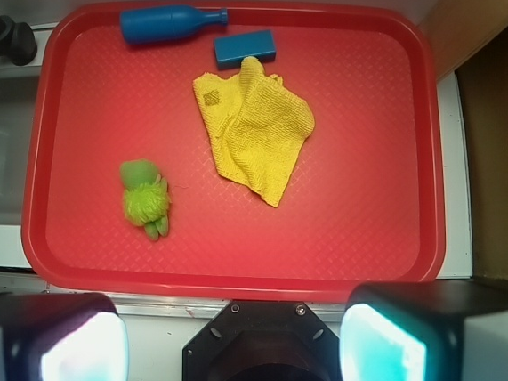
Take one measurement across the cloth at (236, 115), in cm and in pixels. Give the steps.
Real size ≈ 12.1 cm
Edges: (194, 90), (298, 153)
Apparent size = √((298 - 194)² + (153 - 90)²) = 122 px
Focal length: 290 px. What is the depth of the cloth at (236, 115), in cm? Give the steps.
Depth = focal length · real size / apparent size = 290 · 12.1 / 122 = 28.8 cm
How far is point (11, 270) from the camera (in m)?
0.299
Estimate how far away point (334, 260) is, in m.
0.282
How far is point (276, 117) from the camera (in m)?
0.279
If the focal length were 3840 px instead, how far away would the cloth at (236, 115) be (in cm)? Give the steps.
Depth = focal length · real size / apparent size = 3840 · 12.1 / 122 = 380.9 cm
